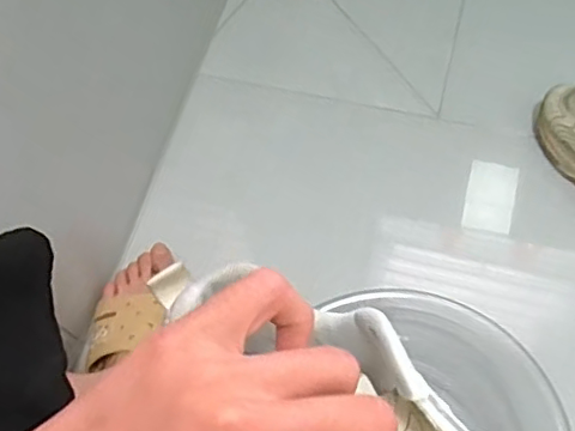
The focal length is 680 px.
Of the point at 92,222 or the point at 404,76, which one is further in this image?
the point at 404,76

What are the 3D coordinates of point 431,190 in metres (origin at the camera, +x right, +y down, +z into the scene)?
(0.204, -0.034, 0.964)

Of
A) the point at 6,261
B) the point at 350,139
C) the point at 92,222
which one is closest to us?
the point at 6,261

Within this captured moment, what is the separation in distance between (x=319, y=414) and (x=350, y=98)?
0.780 meters

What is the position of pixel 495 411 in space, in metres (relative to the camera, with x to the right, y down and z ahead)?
(0.236, 0.222, 0.759)

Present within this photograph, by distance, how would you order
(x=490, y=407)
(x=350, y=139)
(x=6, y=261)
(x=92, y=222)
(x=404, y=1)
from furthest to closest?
(x=404, y=1)
(x=350, y=139)
(x=92, y=222)
(x=490, y=407)
(x=6, y=261)

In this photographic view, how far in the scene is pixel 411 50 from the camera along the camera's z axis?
0.986 metres

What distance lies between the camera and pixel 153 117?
91.1 centimetres

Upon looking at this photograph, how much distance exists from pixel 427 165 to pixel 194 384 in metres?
0.797

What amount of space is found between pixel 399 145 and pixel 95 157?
40.2cm

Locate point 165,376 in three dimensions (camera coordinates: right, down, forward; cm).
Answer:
(-3.7, 4.9, 20.4)

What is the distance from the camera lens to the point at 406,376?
275 millimetres

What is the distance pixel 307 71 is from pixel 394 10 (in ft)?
0.601

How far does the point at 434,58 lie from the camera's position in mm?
976

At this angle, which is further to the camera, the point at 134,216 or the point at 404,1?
the point at 404,1

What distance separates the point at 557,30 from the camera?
1.028 m

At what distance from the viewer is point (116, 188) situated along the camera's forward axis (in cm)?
87.7

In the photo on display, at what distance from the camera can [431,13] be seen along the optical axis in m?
1.021

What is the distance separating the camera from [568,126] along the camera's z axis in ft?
2.763

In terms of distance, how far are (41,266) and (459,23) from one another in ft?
2.348

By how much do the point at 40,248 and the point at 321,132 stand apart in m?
0.471

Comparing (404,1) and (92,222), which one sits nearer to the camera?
(92,222)

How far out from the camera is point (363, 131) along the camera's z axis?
0.936 meters
